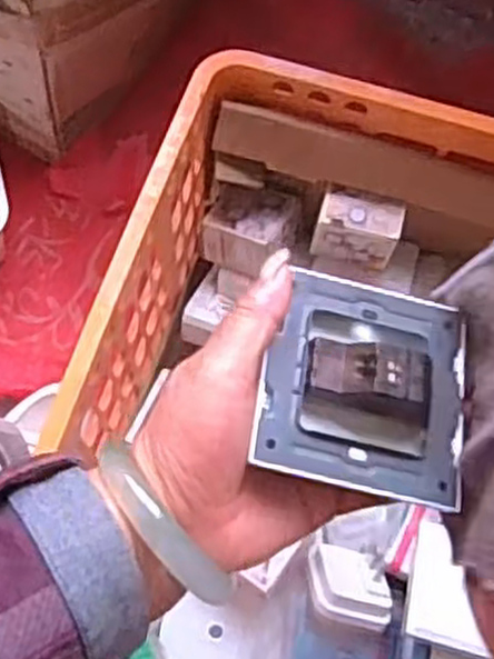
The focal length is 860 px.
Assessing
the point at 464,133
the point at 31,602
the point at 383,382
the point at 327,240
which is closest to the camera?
the point at 31,602

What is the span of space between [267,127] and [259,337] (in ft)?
1.258

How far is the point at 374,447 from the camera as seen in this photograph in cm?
36.1

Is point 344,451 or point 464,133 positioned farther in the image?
point 464,133

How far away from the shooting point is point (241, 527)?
350 millimetres

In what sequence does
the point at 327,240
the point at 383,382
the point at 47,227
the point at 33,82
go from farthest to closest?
the point at 47,227, the point at 33,82, the point at 327,240, the point at 383,382

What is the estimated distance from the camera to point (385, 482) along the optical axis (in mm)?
352

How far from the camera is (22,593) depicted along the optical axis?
0.308 meters

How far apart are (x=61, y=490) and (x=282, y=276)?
4.75 inches

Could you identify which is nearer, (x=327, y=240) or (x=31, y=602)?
(x=31, y=602)

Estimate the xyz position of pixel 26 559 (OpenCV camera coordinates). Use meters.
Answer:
(-0.079, 0.082, 0.311)

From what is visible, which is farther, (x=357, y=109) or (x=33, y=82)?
(x=33, y=82)

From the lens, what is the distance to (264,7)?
41.23 inches

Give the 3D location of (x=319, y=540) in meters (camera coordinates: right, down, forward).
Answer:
(0.059, 0.177, 0.768)

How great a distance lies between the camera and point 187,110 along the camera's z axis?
63.4cm

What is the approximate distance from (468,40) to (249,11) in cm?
26.3

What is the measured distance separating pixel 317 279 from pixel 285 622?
1.450ft

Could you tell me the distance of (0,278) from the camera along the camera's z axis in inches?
34.96

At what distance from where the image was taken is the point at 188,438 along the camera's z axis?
333mm

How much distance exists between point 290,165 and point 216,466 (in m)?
0.422

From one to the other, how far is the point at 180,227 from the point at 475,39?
492 mm

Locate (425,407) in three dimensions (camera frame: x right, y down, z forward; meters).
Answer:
(0.072, 0.031, 0.370)

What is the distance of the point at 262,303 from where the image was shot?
1.136 ft
